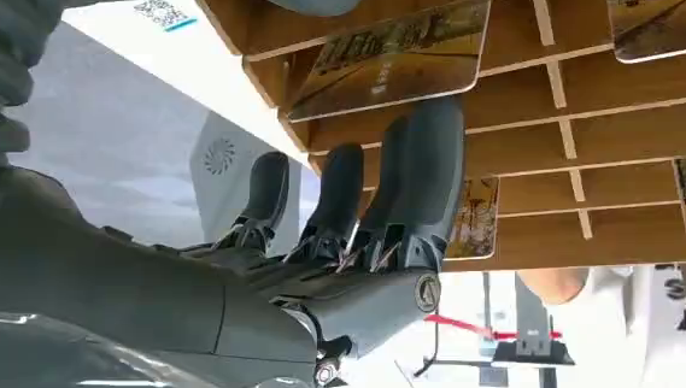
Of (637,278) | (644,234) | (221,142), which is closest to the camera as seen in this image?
(644,234)

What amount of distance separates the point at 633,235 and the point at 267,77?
0.542 ft

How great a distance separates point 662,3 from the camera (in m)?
0.114

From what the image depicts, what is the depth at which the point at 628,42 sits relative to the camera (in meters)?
0.112

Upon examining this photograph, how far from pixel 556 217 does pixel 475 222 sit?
6.4 cm

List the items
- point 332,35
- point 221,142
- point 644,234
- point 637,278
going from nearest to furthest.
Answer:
point 332,35
point 644,234
point 637,278
point 221,142

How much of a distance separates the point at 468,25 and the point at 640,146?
85 mm

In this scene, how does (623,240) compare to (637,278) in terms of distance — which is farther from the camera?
(637,278)

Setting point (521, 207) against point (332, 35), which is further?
point (521, 207)

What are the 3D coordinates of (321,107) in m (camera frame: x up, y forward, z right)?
(0.025, 0.149, -0.006)

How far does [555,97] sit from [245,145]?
1090mm

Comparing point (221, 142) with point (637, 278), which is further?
point (221, 142)

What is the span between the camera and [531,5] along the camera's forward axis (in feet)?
0.524

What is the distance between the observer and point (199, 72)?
36.0 centimetres

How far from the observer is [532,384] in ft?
15.149

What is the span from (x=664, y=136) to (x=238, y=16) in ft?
0.505

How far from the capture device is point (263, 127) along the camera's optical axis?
44.5 centimetres

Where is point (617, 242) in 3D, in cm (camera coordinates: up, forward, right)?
(-2.1, 21.7, 11.8)

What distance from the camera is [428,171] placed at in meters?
0.141

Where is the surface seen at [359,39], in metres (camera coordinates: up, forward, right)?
(0.048, 0.159, 0.005)

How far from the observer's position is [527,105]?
0.176 m

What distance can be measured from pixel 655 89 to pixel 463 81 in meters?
0.075

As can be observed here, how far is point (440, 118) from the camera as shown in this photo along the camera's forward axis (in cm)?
14.3
